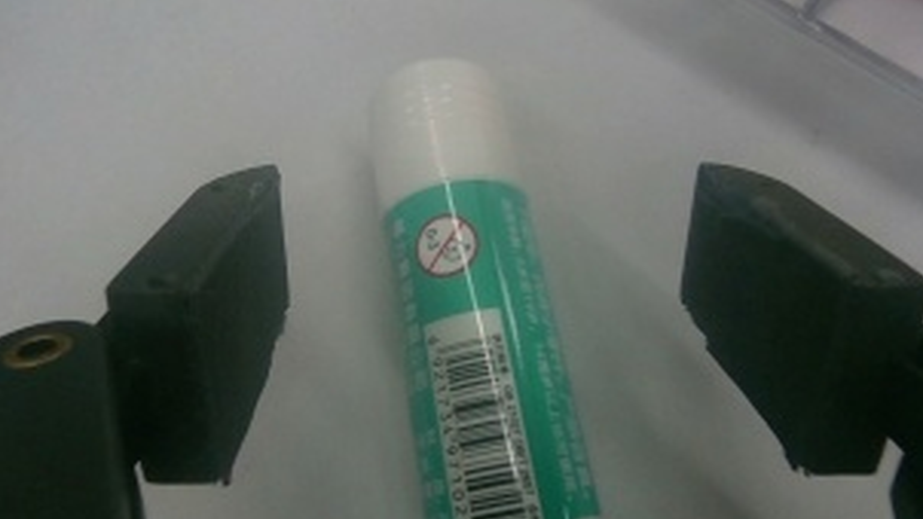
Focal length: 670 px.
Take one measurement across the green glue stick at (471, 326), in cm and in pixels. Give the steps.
Real size ≈ 2.2 cm
Edges: (405, 336), (550, 315)
Apparent size = √((550 - 405)² + (336 - 315)²) = 147 px
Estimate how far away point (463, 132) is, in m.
0.110
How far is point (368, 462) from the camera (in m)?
0.111
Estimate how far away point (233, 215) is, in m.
0.086
